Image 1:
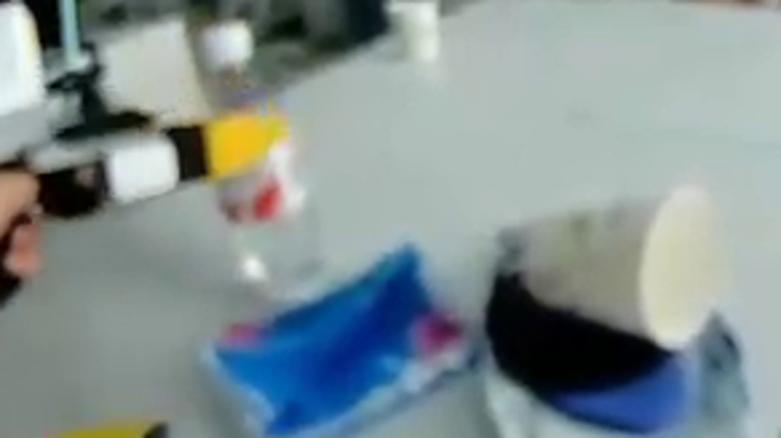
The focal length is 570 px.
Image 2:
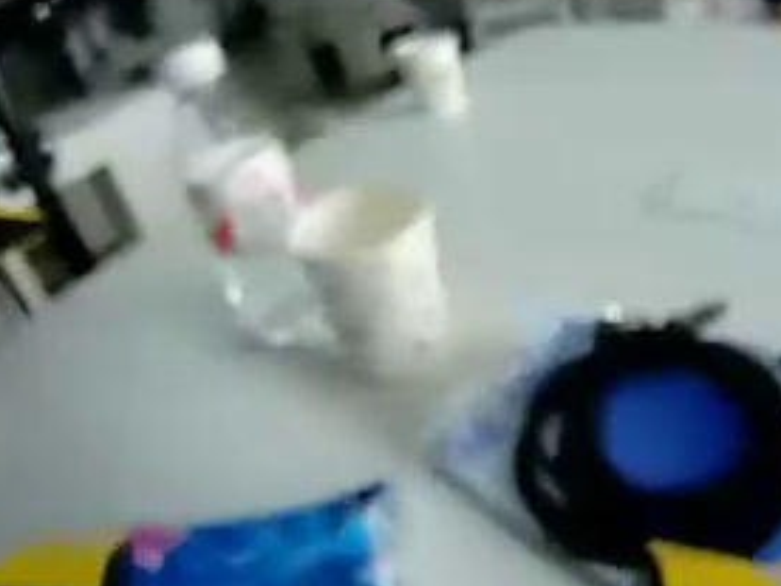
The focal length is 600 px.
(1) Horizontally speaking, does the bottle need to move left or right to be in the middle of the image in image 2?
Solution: right
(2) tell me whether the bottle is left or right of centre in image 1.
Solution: left
